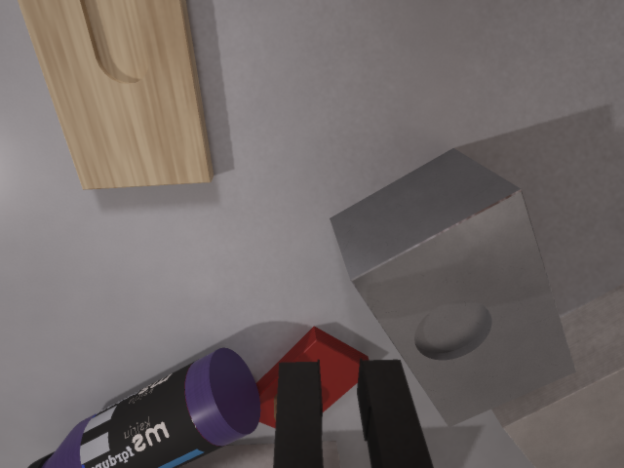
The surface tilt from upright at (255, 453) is 0 degrees.
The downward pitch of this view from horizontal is 61 degrees.
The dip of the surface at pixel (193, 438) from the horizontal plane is 13 degrees.
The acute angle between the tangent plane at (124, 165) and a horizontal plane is 0 degrees.
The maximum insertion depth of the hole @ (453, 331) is 4 mm.
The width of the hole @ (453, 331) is 34 mm.
